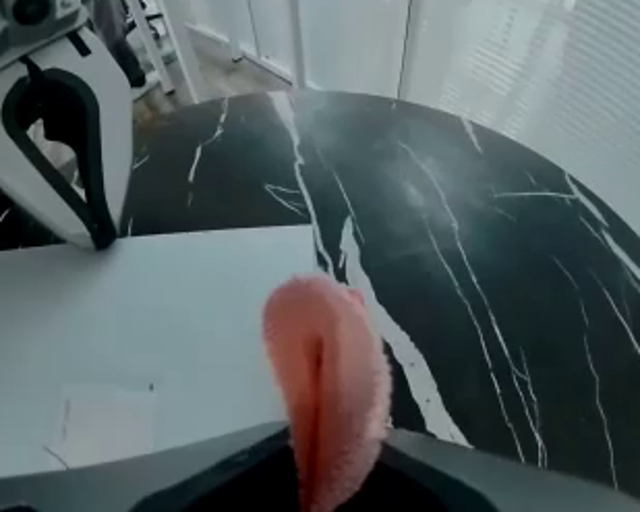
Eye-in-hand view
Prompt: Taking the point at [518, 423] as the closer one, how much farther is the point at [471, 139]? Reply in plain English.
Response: The point at [471, 139] is farther by 12.2 cm.

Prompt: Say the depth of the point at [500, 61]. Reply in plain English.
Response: Its depth is about 73.4 cm.

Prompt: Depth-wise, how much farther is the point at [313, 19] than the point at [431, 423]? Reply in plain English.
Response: Roughly 101.4 cm farther from the camera.

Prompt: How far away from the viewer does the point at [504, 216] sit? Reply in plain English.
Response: 22.5 cm or so.

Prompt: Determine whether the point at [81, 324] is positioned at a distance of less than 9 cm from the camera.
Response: No.

